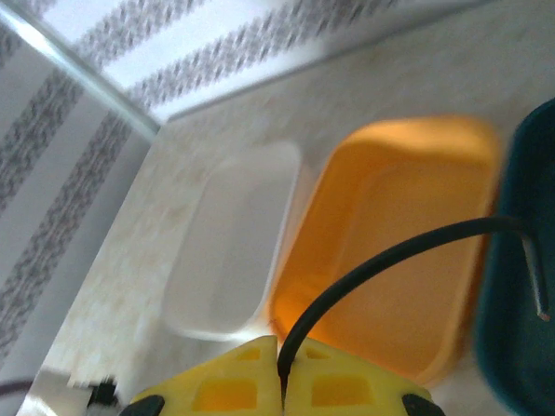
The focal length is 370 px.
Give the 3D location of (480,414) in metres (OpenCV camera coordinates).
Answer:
(0.146, 0.149, 0.257)

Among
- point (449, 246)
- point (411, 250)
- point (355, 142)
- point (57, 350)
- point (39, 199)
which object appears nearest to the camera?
point (411, 250)

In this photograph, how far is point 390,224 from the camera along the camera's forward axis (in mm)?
379

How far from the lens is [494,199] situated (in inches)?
10.52

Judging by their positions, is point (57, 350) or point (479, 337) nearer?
point (479, 337)

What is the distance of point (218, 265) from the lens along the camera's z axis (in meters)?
0.494

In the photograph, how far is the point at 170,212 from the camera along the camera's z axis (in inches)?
25.88

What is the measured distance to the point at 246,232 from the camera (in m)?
0.506

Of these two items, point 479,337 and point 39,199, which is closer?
point 479,337

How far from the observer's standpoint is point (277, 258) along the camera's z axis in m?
0.358

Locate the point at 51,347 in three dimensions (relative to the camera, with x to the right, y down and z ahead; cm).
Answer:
(-41.4, 25.6, 65.7)

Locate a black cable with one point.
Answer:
(388, 256)

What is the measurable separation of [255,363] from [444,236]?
0.170 feet

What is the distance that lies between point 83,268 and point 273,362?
0.824 m

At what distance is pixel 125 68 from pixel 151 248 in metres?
0.417

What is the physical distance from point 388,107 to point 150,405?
47.6cm

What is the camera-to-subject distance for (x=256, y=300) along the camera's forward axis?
0.432 metres

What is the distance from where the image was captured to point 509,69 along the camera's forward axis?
15.64 inches
